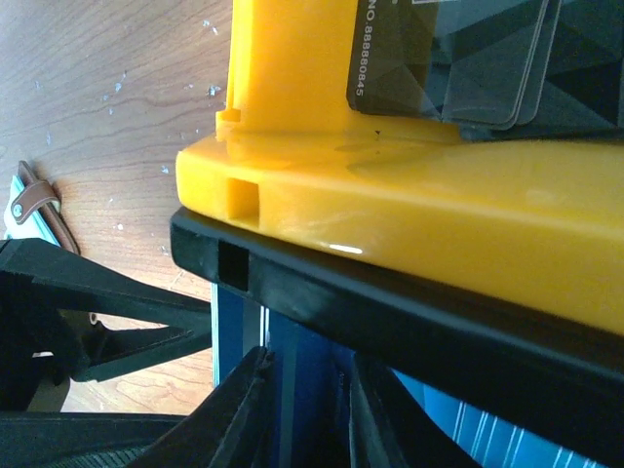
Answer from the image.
How much is the distance from the spot at pixel <147, 163> to the spot at pixel <320, 67> in inches? Just the number.
Answer:
5.4
How much is the distance from the spot at pixel <284, 377> to the spot at pixel <192, 292> in inches? Just the number.
Answer:
4.6
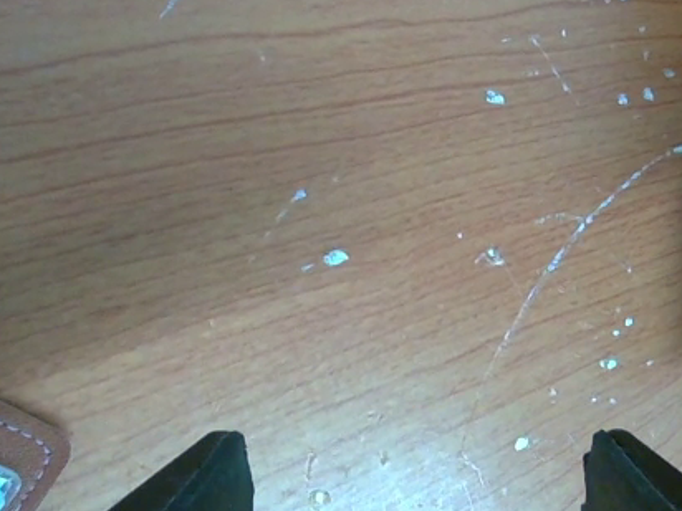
How much is the distance from the spot at pixel <171, 245> to the spot at pixel <628, 146> in inches? Just the number.
Answer:
5.8
How much is the distance from the spot at pixel <240, 257> to the spot at pixel <292, 424> in inches? Just the number.
Answer:
1.7
